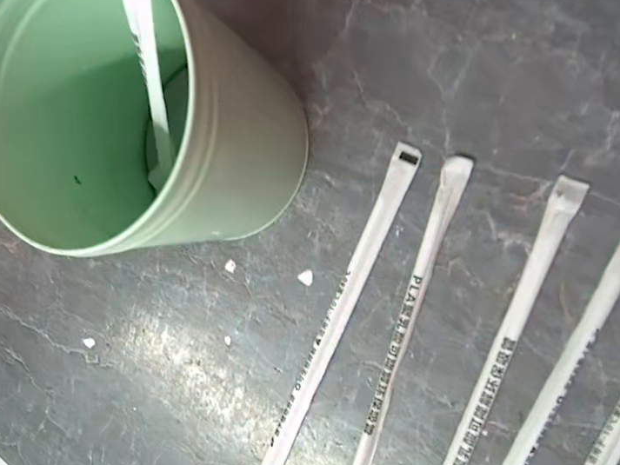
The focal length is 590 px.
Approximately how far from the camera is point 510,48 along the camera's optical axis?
1.060 feet

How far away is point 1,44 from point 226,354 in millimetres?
208

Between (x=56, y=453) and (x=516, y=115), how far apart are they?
357 millimetres

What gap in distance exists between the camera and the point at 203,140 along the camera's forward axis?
208 millimetres

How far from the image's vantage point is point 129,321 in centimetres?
37.7

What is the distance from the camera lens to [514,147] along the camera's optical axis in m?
0.324

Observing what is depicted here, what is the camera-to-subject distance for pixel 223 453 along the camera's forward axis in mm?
364

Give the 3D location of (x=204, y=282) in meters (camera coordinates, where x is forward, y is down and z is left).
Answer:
(0.364, 0.030, 0.068)

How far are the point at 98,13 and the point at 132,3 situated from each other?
0.059 meters

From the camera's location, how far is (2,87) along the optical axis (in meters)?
0.236

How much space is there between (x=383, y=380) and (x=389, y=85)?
15.4 cm

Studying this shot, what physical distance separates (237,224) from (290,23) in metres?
0.123

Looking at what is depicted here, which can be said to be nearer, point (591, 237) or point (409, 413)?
point (591, 237)

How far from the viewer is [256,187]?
283mm

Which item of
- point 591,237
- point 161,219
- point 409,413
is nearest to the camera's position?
point 161,219

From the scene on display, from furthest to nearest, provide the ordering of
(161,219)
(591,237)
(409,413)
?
(409,413) > (591,237) > (161,219)

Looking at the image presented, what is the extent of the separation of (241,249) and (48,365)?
0.166 m

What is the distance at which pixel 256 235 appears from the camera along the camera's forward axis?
356 millimetres

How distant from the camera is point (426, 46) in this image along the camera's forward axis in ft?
1.091

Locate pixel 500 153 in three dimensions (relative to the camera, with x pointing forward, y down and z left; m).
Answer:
(0.325, -0.038, -0.098)

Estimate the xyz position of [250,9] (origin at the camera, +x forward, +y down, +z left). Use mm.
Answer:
(355, -124, 38)

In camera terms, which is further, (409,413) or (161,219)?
(409,413)
